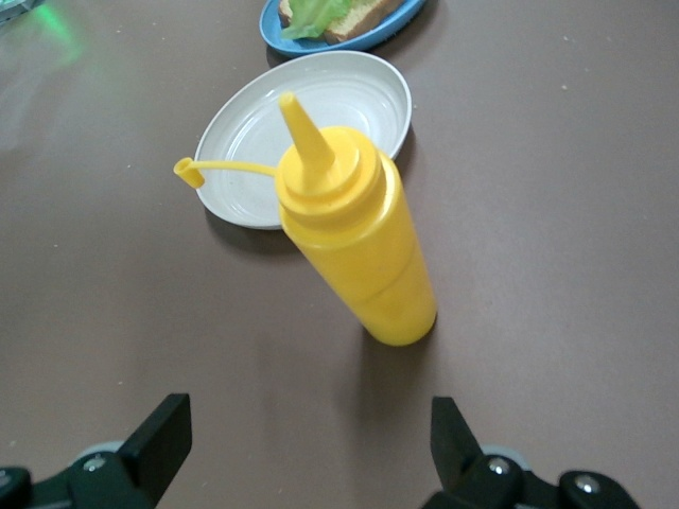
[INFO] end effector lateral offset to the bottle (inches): right: 0.4
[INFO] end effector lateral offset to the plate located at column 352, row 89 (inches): right: 0.9
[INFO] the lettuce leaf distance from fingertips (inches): 15.5
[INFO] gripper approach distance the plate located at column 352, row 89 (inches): 9.1
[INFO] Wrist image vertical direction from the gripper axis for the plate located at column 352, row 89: up
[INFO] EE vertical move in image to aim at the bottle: up
